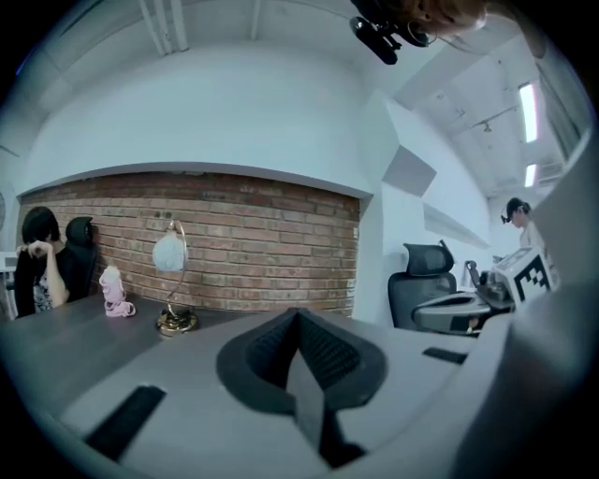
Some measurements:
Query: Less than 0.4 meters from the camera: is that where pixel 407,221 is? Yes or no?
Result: no
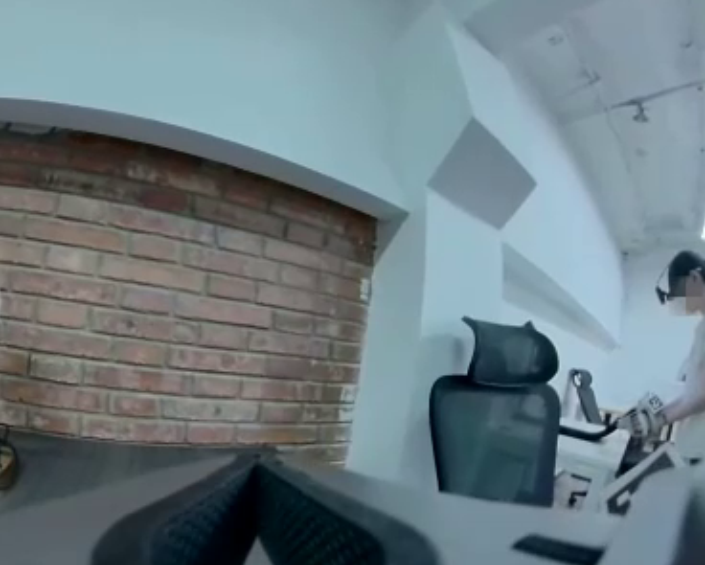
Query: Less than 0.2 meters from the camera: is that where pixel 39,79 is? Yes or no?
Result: no
